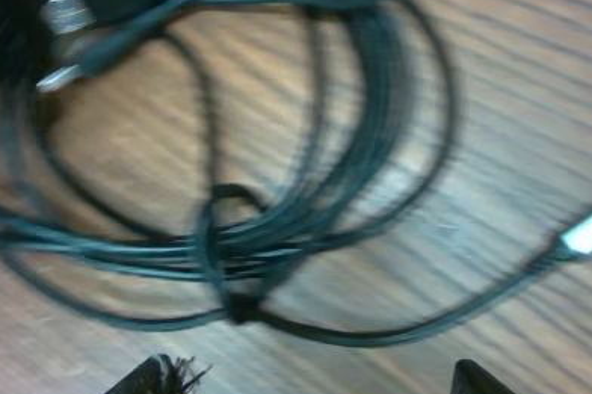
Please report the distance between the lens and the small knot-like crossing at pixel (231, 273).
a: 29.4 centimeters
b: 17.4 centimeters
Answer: b
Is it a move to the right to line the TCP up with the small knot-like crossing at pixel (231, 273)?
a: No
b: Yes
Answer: a
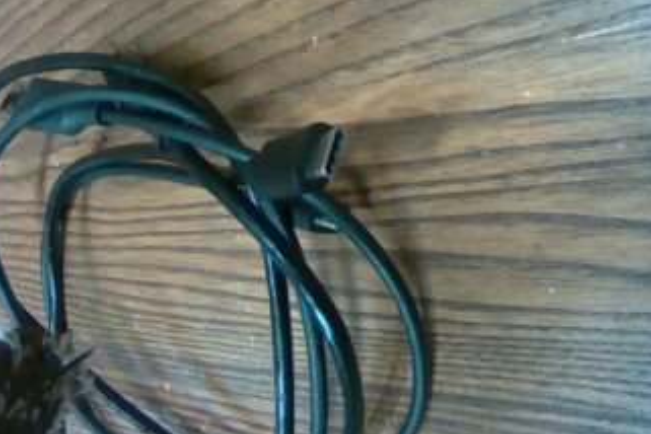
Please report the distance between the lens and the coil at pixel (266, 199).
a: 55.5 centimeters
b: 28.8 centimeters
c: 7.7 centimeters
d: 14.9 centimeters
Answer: d
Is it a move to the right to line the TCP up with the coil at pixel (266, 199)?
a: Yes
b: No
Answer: b
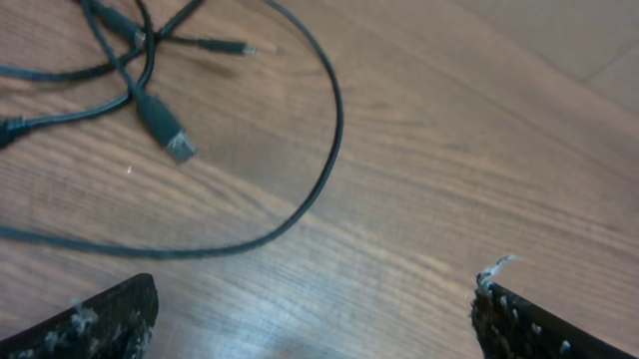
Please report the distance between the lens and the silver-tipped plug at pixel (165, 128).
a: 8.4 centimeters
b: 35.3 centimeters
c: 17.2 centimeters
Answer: c
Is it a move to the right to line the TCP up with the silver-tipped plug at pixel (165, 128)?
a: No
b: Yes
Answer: a
